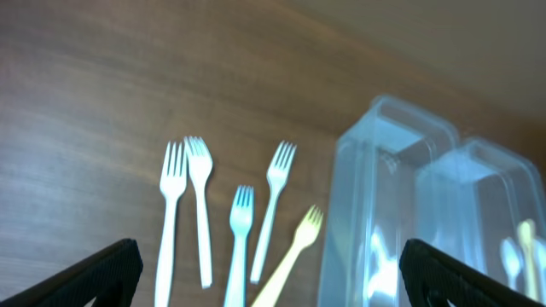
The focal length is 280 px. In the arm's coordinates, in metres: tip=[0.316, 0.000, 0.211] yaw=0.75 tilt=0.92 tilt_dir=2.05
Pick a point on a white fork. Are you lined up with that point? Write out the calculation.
White fork: at (173, 173)
Spot straight below the gripper: (199, 267)
Offset right in the image ≈ -0.040 m
Offset up in the image ≈ 0.098 m
Image right, in the arm's axes = (cos(yaw), sin(yaw)) = (cos(0.75), sin(0.75)) = (0.732, 0.682)
Image up, in the arm's axes = (-sin(yaw), cos(yaw)) = (-0.682, 0.732)
Move = offset right × image right + offset up × image up = -0.040 × (0.732, 0.682) + 0.098 × (-0.682, 0.732) = (-0.096, 0.044) m
New position = tip + move = (0.316, 0.000) + (-0.096, 0.044) = (0.220, 0.044) m
Distance to move = √((-0.096)² + 0.044²) = 0.106 m
Lined up (within 0.02 m)? 0.106 ≥ 0.02, so no
